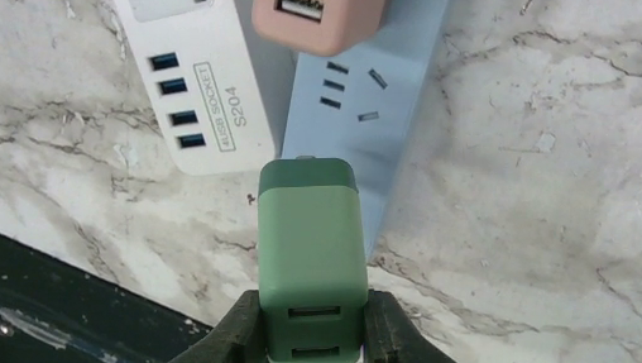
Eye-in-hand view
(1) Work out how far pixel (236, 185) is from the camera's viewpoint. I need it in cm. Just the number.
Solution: 26.0
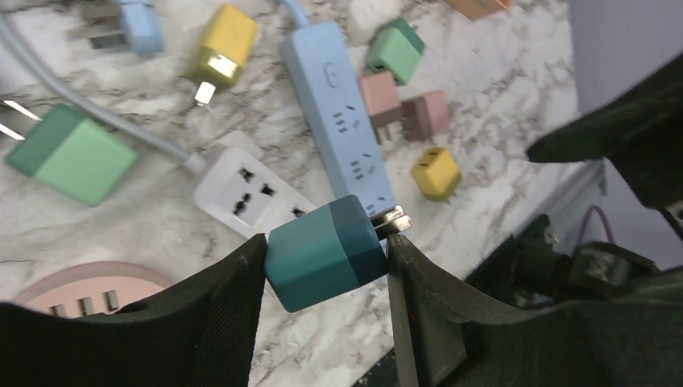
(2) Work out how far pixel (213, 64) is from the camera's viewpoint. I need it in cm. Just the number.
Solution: 20.7
